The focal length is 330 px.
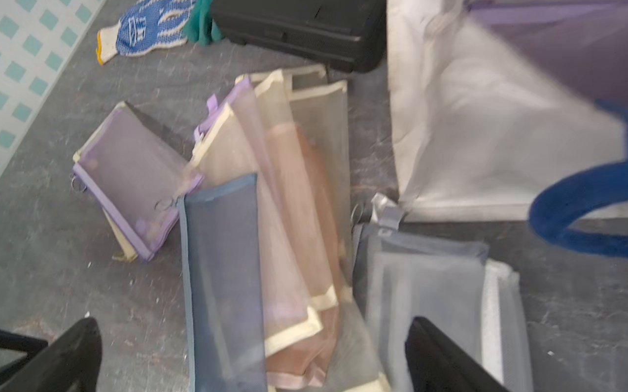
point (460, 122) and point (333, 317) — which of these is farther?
point (333, 317)

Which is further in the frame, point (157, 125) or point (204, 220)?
point (157, 125)

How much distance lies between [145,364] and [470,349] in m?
0.318

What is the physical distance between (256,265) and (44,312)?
34.2 centimetres

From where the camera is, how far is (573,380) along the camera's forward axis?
29.3 cm

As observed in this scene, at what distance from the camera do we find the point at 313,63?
0.417 metres

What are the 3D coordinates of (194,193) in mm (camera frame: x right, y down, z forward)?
(-133, -3, 350)

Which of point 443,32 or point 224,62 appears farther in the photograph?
point 224,62

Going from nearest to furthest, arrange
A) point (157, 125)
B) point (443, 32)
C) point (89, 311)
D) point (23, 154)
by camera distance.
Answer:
1. point (443, 32)
2. point (89, 311)
3. point (157, 125)
4. point (23, 154)

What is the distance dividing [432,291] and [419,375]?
18.6 centimetres

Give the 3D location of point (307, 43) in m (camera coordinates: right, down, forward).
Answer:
(-0.010, -0.172, 0.386)

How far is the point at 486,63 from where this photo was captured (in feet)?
0.455

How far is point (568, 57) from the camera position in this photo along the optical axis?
27.6 centimetres

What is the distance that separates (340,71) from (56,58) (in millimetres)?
623

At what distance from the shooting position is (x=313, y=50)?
392mm

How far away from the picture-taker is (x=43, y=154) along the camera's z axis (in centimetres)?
49.7

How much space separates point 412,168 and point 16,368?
34.2cm

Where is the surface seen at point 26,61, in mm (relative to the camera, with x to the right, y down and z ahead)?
(-573, -247, 545)

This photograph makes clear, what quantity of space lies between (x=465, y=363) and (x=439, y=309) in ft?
0.647

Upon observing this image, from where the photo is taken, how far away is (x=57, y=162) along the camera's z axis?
1.585 feet

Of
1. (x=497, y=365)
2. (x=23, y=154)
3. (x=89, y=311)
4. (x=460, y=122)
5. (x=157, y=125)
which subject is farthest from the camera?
(x=23, y=154)

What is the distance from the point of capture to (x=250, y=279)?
0.301m

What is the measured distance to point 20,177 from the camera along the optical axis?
493mm
